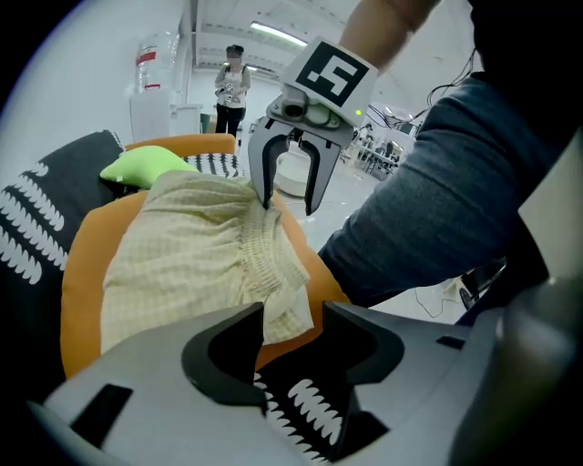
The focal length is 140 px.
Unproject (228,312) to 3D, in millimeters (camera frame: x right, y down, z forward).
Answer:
(-44, 55, 84)

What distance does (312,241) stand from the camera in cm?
105.2

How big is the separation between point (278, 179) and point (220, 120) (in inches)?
56.98

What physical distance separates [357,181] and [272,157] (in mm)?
2995

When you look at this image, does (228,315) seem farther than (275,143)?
No

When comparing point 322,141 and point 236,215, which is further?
point 236,215

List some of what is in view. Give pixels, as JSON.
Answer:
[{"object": "waistband", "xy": [259, 255]}]

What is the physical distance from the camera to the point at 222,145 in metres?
0.627

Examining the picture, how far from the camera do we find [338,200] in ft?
5.550

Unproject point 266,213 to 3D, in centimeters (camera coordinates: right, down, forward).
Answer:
(-3.4, -2.9, 18.4)

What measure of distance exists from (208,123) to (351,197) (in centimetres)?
240.8

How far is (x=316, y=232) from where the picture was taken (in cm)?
113.5

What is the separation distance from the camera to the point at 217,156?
0.633m

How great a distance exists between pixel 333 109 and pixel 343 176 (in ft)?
9.368

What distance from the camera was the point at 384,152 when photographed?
11.744 feet

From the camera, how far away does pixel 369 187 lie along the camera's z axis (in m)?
2.633

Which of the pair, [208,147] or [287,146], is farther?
[208,147]

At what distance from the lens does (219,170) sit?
0.591 metres
